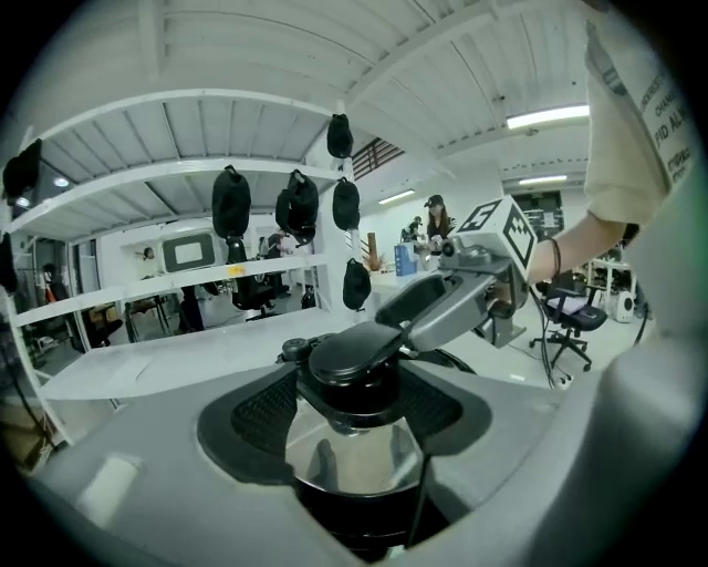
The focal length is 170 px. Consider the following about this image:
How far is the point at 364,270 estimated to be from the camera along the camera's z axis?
2.694 ft

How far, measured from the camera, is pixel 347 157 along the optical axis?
0.809 meters

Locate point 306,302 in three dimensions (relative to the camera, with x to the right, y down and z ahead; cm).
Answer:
(-43.6, 22.7, 169.5)

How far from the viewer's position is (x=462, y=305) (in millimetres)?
116

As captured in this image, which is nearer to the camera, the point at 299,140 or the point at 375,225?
the point at 299,140

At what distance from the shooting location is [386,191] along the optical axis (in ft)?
15.265

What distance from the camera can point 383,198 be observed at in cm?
491.7

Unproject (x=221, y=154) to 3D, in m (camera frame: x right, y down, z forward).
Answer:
(-0.918, -0.915, 0.855)

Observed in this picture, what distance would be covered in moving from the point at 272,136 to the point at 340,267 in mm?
1080

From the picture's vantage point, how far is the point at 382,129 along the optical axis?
1807 mm

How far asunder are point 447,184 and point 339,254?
159.96 inches

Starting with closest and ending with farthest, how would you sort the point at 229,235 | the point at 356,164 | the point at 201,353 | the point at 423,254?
the point at 229,235 < the point at 201,353 < the point at 423,254 < the point at 356,164

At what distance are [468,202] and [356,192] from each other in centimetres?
408.3

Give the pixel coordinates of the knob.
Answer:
[295,348]

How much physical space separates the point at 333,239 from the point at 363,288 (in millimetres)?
643

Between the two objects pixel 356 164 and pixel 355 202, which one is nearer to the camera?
pixel 355 202

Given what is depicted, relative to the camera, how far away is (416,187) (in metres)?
4.124

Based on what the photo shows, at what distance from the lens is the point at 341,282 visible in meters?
1.362
